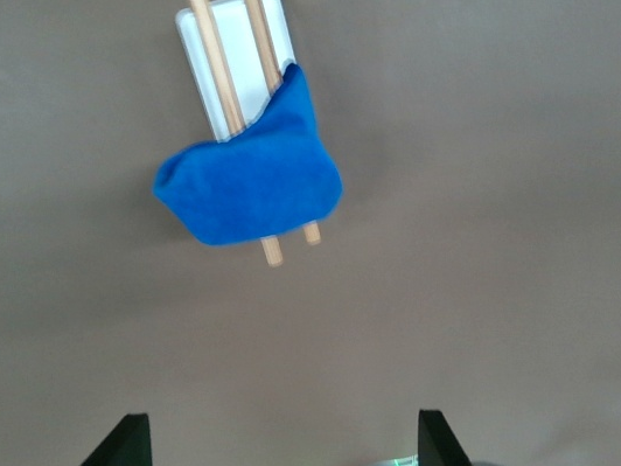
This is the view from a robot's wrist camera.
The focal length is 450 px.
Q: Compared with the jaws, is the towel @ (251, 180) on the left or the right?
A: left
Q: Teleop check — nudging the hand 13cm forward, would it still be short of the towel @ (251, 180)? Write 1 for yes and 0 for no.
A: 1
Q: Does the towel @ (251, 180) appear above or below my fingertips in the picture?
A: above
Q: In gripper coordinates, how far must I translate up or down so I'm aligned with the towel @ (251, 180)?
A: up by 9.8cm
